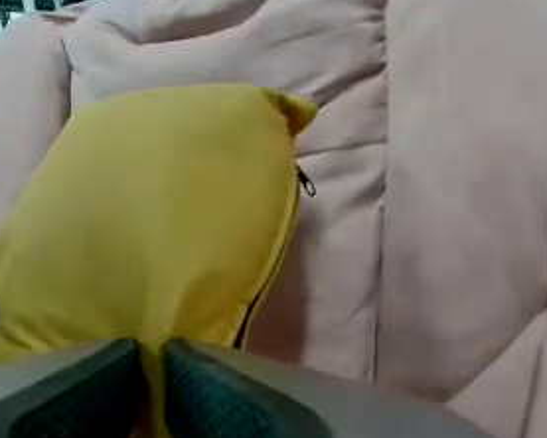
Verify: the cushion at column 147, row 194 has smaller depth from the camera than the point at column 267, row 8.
yes
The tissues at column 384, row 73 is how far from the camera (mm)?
I can't spot any tissues.
